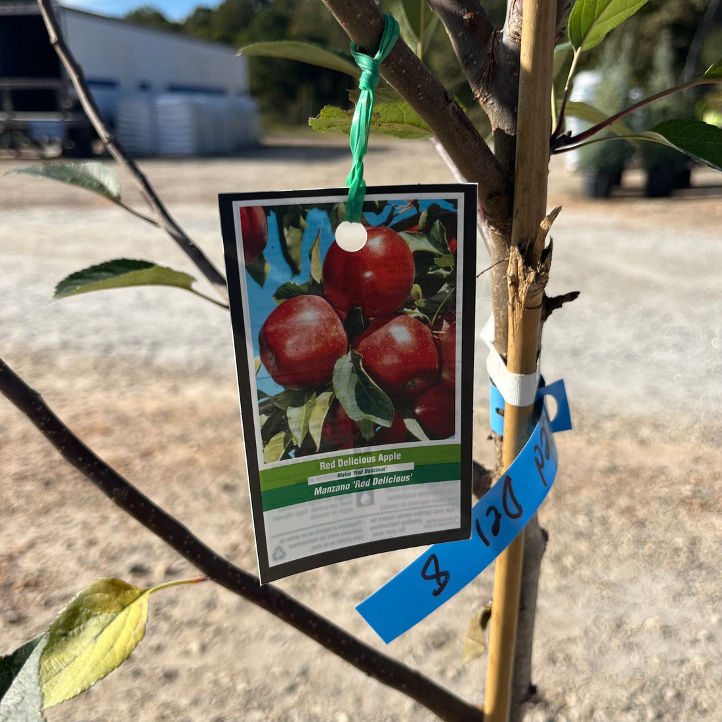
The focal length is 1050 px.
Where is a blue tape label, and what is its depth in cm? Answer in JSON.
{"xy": [484, 538], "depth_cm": 46.1}
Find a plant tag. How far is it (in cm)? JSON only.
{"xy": [352, 369], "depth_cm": 41.9}
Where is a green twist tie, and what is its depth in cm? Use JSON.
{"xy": [365, 115], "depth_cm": 39.1}
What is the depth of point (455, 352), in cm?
42.9
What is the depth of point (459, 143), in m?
0.41
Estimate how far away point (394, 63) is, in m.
0.39
